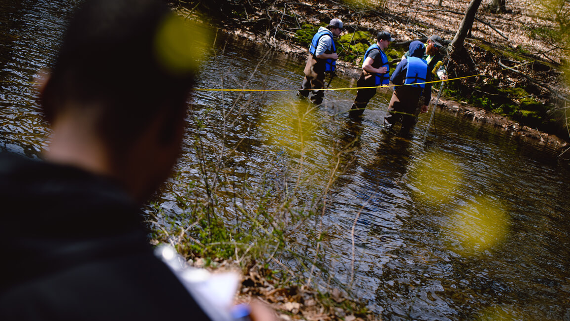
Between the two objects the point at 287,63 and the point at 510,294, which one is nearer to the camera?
the point at 510,294

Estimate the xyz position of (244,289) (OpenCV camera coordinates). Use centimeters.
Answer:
(-33, 105, 357)

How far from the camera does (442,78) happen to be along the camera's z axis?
12367 millimetres

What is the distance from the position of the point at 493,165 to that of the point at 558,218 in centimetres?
298

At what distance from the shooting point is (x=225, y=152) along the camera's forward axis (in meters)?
7.32

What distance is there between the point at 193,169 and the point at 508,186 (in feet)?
23.6

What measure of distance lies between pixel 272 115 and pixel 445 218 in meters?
4.75

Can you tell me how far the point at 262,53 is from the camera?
18.1 meters

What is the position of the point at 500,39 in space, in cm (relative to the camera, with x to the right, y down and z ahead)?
(1150, -646, 2299)

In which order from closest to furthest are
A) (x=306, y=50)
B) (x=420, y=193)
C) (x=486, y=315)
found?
(x=486, y=315)
(x=420, y=193)
(x=306, y=50)

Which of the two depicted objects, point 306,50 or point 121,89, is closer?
point 121,89

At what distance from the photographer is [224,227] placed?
439 cm

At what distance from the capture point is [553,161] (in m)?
13.5

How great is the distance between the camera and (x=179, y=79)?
91cm

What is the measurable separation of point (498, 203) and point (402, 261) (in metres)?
4.08

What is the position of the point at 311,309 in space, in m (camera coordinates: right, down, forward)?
(0.21, 1.21, 3.55)

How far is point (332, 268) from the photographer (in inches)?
180

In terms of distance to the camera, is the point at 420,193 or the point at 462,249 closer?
the point at 462,249

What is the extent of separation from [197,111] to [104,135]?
822cm

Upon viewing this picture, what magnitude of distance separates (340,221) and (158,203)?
2420mm

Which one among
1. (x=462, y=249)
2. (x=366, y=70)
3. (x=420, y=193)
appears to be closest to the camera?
(x=462, y=249)

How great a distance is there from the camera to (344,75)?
63.1 ft

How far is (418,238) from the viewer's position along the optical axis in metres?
6.22
